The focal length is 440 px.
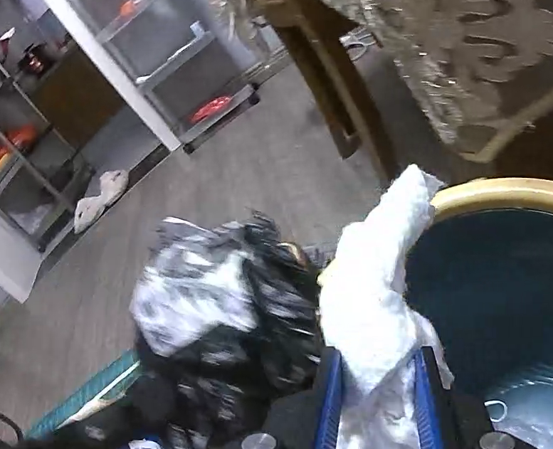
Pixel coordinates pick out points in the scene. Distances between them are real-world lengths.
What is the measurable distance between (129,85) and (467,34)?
1601 mm

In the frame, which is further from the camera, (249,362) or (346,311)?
(249,362)

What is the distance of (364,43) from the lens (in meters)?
1.363

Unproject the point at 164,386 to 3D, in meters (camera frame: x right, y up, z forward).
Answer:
(-0.048, -0.064, 0.167)

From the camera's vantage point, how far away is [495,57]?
20.9cm

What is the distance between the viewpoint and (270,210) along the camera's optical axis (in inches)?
38.52

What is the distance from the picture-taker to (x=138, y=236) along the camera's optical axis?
1.388m

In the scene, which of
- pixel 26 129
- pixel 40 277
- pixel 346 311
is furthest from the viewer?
pixel 26 129

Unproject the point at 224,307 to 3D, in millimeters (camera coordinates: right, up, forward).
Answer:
(-23, -35, 185)

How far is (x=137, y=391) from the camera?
0.163m

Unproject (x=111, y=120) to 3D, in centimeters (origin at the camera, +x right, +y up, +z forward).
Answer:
(-137.7, 84.3, 334.4)

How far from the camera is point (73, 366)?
111.8cm

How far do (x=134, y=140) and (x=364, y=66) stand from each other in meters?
1.565

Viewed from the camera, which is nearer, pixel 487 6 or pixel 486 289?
pixel 487 6

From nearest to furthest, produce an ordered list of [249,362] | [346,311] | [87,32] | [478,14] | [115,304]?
[346,311] < [249,362] < [478,14] < [115,304] < [87,32]

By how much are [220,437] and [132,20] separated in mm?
1620

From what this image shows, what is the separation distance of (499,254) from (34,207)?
2.663m

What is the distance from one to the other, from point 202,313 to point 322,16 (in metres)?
0.410

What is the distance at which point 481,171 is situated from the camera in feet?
0.986

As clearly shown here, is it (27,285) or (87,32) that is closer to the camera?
(87,32)

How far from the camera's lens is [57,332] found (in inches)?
53.94

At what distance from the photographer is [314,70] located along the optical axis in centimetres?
83.4

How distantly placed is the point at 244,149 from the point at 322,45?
830mm
